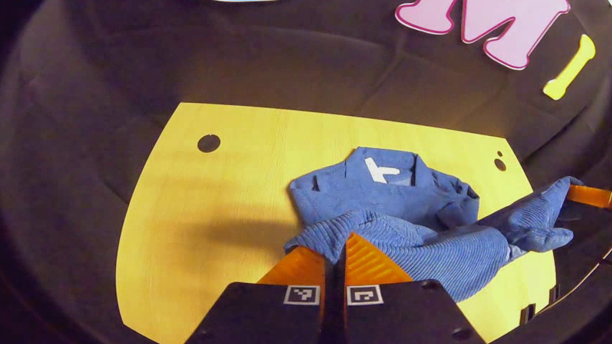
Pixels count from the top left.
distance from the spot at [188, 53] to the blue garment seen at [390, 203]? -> About 52.9cm.
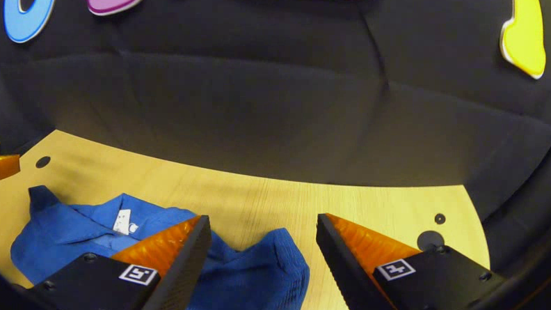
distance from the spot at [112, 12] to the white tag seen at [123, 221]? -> About 35.0cm.
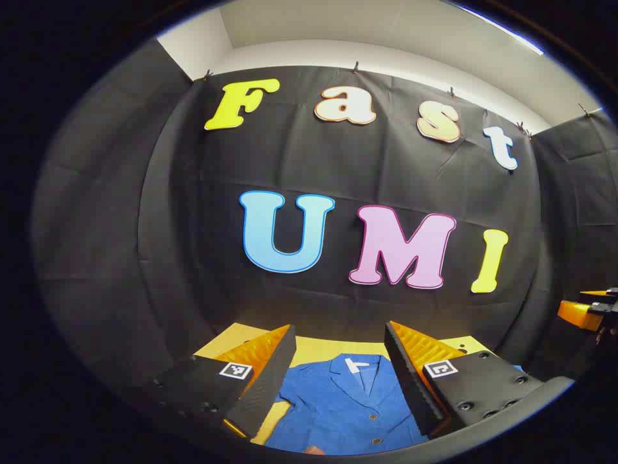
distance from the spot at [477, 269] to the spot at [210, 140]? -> About 126.4cm.
